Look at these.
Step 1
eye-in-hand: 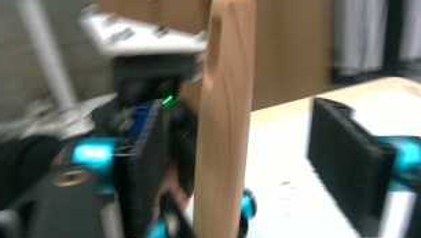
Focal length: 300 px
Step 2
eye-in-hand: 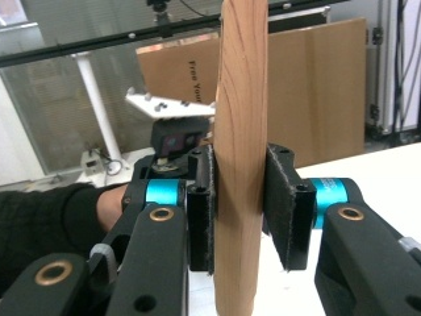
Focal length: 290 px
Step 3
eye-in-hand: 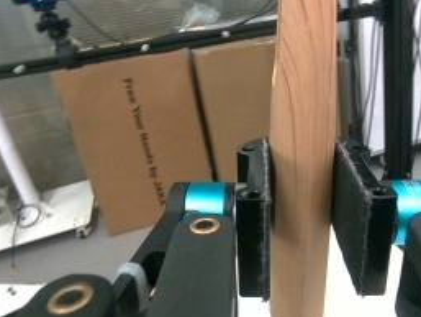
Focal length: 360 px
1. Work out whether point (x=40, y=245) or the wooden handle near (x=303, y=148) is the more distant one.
point (x=40, y=245)
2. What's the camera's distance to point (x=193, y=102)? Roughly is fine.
6 ft from the camera.
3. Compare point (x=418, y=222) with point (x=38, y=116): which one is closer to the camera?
Point (x=418, y=222) is the nearer one.
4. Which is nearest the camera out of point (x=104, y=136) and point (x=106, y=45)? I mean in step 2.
Looks like point (x=106, y=45).
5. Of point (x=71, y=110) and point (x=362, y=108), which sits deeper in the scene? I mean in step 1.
It's point (x=71, y=110).
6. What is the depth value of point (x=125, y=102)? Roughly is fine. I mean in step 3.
It's about 6 ft away.
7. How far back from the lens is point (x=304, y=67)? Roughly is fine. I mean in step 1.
Around 7 ft.
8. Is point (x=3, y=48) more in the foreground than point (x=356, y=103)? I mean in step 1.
Nope
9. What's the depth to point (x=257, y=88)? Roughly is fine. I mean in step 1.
Somewhere near 6 ft.
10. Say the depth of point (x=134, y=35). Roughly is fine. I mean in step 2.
I'd estimate 3 ft.
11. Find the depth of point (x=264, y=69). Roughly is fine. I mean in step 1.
Point (x=264, y=69) sits about 6 ft away.
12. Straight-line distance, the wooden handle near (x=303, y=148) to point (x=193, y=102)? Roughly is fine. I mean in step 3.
roughly 6 ft
